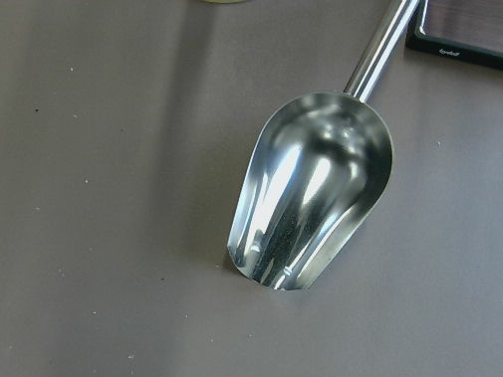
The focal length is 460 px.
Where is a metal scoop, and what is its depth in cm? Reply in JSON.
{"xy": [320, 166], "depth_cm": 34.5}
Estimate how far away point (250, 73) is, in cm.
37.8
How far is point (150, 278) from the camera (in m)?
0.36
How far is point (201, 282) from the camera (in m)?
0.36
